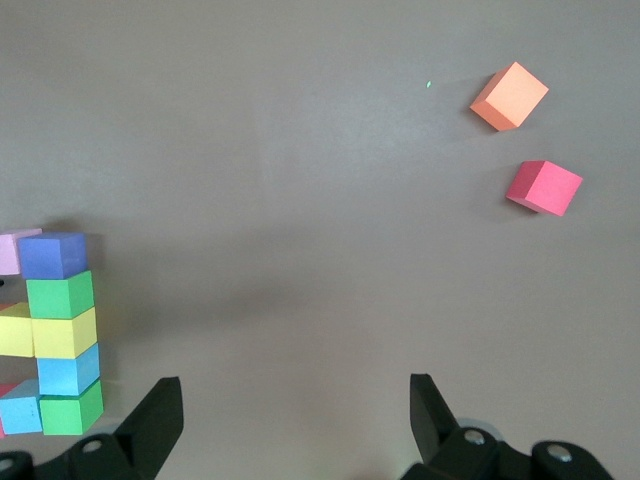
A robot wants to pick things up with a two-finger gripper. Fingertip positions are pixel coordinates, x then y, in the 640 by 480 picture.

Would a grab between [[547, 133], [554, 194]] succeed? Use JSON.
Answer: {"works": false, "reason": "finger_hits_object"}

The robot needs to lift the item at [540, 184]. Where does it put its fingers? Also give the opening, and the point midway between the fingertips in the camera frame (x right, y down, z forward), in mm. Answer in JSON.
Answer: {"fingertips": [[539, 157], [548, 216]], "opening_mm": 90, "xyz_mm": [327, -80, 567]}

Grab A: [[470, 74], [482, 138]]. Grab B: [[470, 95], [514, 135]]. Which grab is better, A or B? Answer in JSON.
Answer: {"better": "B", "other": "slips"}

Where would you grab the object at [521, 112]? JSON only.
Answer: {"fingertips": [[504, 65], [513, 130]]}

